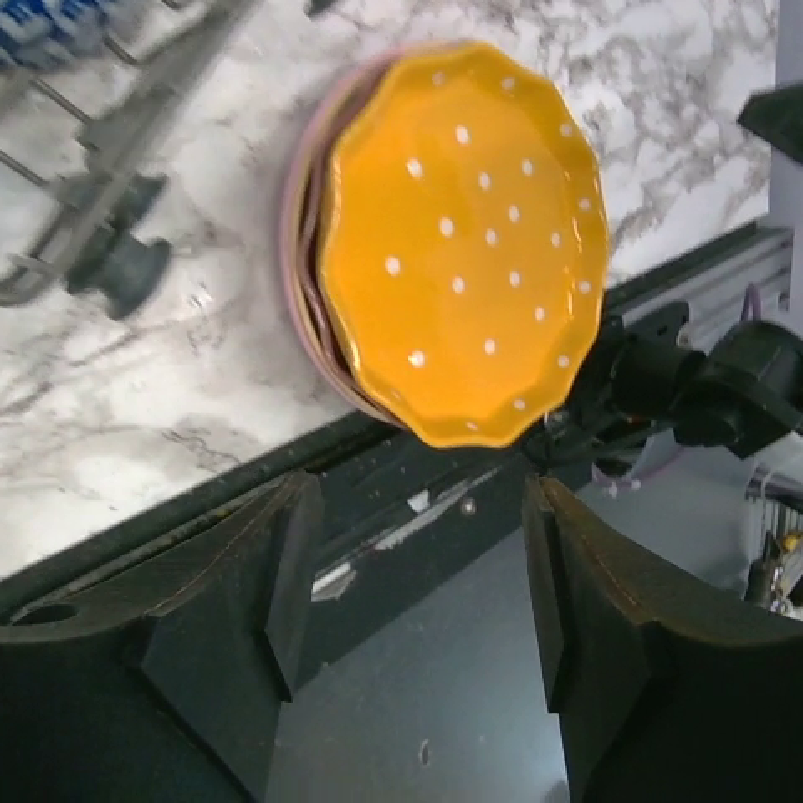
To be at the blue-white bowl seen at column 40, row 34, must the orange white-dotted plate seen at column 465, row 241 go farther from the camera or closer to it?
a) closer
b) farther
a
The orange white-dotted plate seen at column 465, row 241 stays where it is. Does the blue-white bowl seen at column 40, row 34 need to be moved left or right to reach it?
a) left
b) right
b
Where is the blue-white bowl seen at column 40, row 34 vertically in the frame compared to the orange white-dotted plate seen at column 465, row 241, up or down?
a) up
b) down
a
